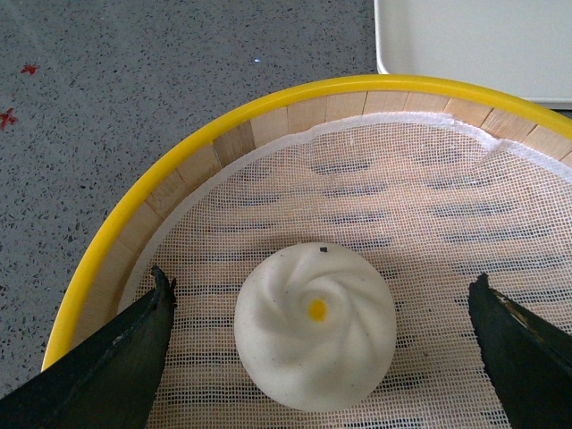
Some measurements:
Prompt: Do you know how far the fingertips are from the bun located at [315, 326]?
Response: 1.1 cm.

